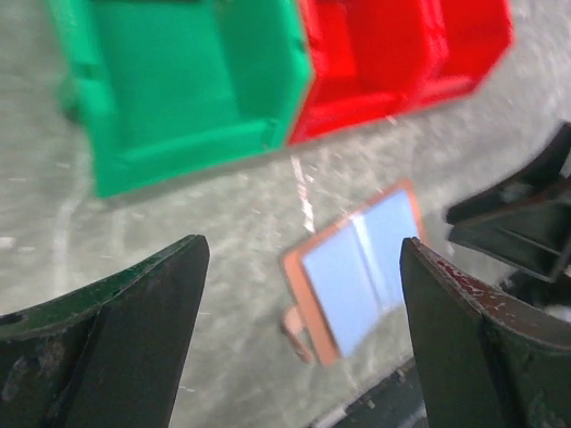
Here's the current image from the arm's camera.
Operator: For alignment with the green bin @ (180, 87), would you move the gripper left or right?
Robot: left
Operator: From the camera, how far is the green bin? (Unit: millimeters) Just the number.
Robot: 275
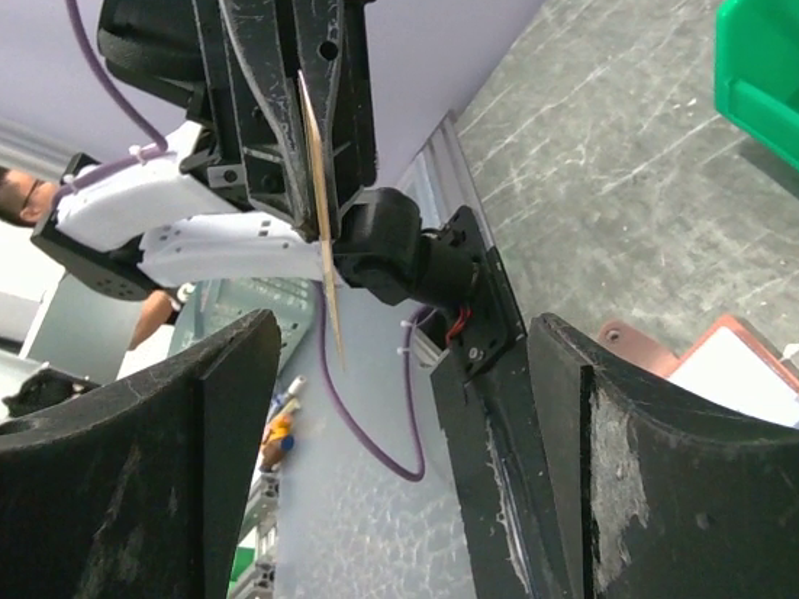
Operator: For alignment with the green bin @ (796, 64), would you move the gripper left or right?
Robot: right
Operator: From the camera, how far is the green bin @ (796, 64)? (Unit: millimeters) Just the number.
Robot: 331
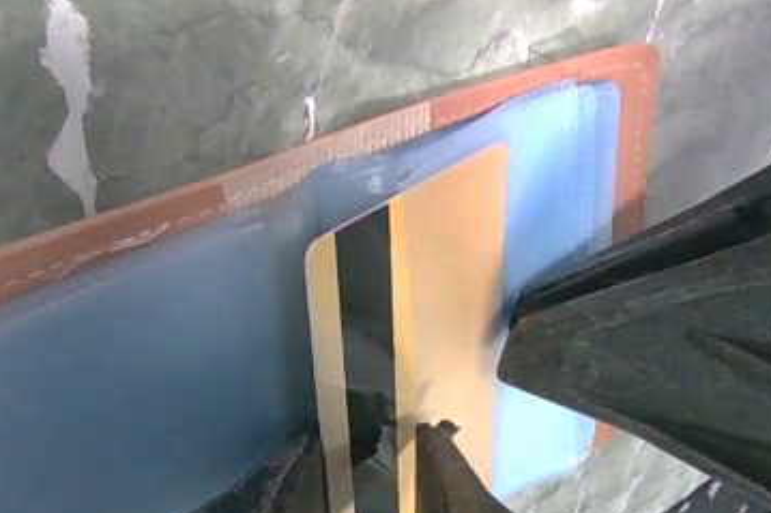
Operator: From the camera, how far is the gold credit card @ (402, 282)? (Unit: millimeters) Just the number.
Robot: 146
